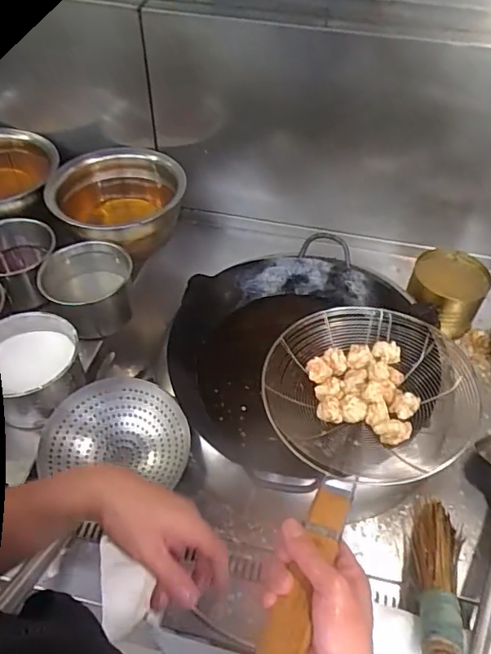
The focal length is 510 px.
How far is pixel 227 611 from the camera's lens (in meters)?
0.706

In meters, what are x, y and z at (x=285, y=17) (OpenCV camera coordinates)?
(0.083, -0.638, 1.058)

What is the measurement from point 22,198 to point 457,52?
971 millimetres

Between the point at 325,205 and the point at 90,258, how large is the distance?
574 millimetres

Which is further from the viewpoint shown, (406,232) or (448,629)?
(406,232)

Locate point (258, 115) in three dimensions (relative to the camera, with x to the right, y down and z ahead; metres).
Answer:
(0.035, -0.544, 1.319)

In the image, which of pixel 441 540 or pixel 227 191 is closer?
pixel 441 540

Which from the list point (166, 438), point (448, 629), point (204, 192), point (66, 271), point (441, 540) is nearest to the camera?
point (448, 629)

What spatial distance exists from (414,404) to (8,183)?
3.918 ft

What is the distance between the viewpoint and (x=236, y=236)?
1.401 metres

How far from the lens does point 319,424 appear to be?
668mm

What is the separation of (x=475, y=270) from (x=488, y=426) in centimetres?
33.0

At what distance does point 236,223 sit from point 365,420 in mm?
835

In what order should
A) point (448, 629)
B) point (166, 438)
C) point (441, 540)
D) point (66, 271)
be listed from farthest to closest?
point (66, 271), point (166, 438), point (441, 540), point (448, 629)

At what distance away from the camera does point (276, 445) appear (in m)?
0.791

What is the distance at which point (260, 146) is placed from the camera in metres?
1.211

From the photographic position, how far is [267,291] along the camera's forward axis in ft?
3.397

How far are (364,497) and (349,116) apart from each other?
0.813m

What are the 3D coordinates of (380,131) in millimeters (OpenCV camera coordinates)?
(309, -447, 1175)

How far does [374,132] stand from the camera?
1185 millimetres

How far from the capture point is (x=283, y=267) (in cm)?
101.1

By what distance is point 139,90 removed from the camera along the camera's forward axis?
1215mm

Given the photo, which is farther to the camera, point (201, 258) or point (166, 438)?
point (201, 258)
